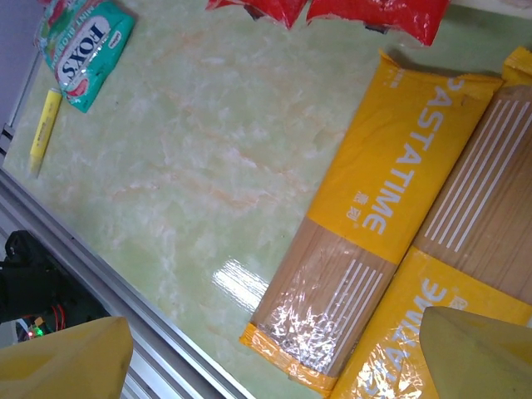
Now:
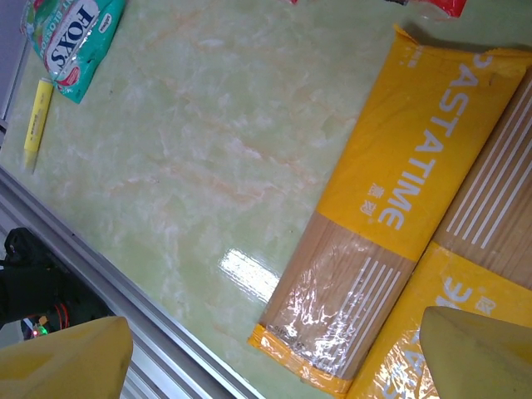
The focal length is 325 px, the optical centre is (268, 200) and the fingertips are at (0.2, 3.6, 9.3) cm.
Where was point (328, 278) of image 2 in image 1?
[316, 279]
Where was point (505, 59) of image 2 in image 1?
[475, 83]
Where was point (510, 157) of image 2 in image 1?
[480, 169]
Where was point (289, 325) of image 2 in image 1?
[279, 324]
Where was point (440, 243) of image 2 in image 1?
[418, 247]
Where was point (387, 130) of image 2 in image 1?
[372, 144]
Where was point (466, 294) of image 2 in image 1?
[441, 294]
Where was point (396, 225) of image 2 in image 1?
[378, 230]
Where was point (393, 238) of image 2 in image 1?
[376, 241]
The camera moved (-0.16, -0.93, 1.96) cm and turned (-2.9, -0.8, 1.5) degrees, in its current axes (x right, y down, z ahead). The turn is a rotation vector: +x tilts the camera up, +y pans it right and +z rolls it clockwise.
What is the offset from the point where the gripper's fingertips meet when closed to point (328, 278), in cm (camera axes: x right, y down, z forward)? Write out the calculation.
In image 1: (316, 279)
Lens distortion: small
With the camera's turn undone = (316, 279) rotated by (2.9, 0.8, -1.5) degrees = (322, 261)
Parallax in y = 261 - 278 = -17 px
Pixels from centre = 261 - 200 = 61 px
Depth = (focal length * move down - pixels from centre * move ahead) / parallax = (325 * (-0.93) - 61 * 1.96) / (-17) = (-302.25 - 119.56) / (-17) = -421.81 / (-17) = 24.8 cm
Right of the camera = (x - centre x) * depth / focal length = (328 - 268) * 24.8 / 325 = 4.6 cm
Down from the camera = (y - centre y) * depth / focal length = (278 - 200) * 24.8 / 325 = 6.0 cm
Offset = (right, down, depth) - fingertips = (4.6, 6.0, 24.8) - (0.2, 3.6, 9.3) = (4.4, 2.4, 15.5) cm
Is that point where the fingertips would close? no
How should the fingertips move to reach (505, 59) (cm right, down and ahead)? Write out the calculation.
In image 1: (475, 83)
Lens distortion: small
With the camera's turn undone = (475, 83) rotated by (2.9, 0.8, -1.5) degrees = (482, 57)
Parallax in x = 482 - 505 = -23 px
Pixels from centre = 482 - 268 = 214 px
Depth = (focal length * move right - pixels from centre * move ahead) / parallax = (325 * (-0.16) - 214 * 1.96) / (-23) = (-52 - 419.44) / (-23) = -471.44 / (-23) = 20.5 cm
Right of the camera: about 15.2 cm
Down from the camera: about -9.0 cm
Offset = (right, down, depth) - fingertips = (15.2, -9.0, 20.5) - (0.2, 3.6, 9.3) = (15.0, -12.6, 11.2) cm
Is that point where the fingertips would close? no
